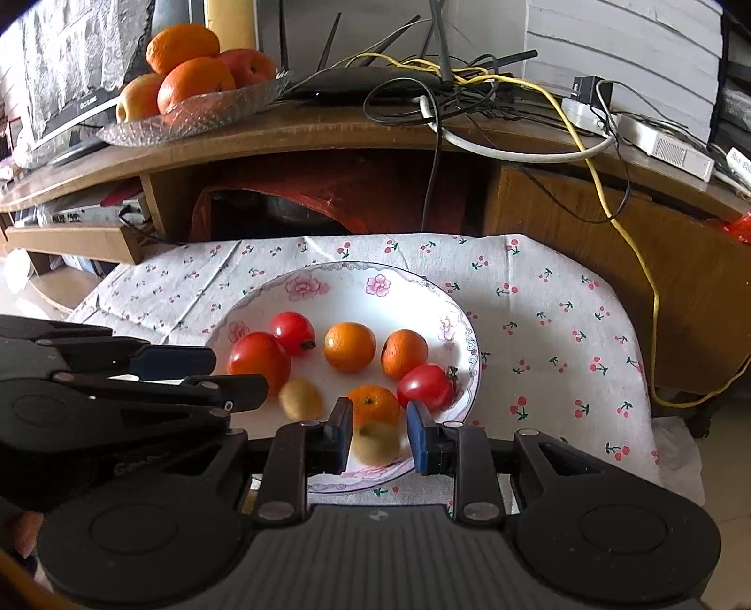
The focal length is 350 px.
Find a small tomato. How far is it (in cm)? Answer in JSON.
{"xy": [294, 332], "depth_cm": 23.2}
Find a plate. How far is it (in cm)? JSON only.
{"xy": [463, 329], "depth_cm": 22.3}
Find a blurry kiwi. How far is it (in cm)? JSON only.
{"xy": [376, 441], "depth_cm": 17.4}
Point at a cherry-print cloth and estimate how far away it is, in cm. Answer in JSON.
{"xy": [554, 338], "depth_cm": 24.8}
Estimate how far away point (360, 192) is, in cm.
37.5
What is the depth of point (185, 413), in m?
0.10
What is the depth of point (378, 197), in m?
0.38
